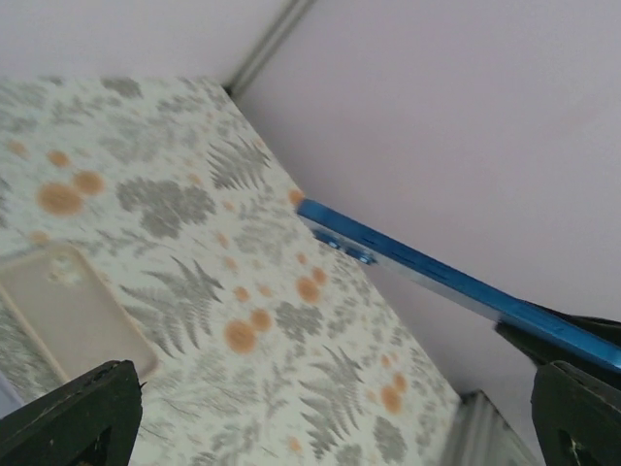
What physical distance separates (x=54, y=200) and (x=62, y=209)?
1.2cm

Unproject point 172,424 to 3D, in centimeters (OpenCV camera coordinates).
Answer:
(-12.6, 17.5, 38.9)

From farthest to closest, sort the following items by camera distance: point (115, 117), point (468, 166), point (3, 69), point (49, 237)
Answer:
1. point (468, 166)
2. point (115, 117)
3. point (3, 69)
4. point (49, 237)

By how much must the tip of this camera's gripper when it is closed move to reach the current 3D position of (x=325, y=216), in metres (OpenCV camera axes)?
(0.000, -0.041, 0.074)

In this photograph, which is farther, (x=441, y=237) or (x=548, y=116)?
(x=441, y=237)

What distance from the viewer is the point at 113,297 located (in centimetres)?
41.7

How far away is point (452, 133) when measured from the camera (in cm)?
64.3

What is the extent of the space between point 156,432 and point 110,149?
32.7cm

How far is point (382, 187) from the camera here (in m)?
0.72

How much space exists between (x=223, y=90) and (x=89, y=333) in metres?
0.50

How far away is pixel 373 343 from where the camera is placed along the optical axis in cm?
63.6

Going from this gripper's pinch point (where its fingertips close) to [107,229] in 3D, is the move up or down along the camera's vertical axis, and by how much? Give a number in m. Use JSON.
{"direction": "up", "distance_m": 0.038}

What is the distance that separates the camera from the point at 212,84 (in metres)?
0.73

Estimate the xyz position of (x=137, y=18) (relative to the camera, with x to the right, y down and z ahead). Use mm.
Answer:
(-214, -265, 525)

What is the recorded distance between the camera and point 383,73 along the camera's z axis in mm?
664

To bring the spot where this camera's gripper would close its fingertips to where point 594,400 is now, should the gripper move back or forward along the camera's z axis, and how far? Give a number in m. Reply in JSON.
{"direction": "back", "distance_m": 0.025}

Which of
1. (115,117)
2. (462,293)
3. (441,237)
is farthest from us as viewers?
(441,237)

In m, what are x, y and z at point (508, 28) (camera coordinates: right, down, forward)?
(0.275, -0.283, 0.564)

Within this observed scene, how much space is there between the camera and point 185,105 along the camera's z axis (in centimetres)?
65.5

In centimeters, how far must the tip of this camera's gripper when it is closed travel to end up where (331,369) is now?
47.9

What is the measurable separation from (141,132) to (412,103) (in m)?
0.40

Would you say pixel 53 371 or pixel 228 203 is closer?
pixel 53 371

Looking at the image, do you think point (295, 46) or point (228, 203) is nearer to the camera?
point (228, 203)

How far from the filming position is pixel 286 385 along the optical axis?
49.2 centimetres

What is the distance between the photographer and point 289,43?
0.72 meters

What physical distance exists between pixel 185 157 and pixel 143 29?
0.557 ft

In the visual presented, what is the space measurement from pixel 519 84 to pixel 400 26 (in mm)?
198
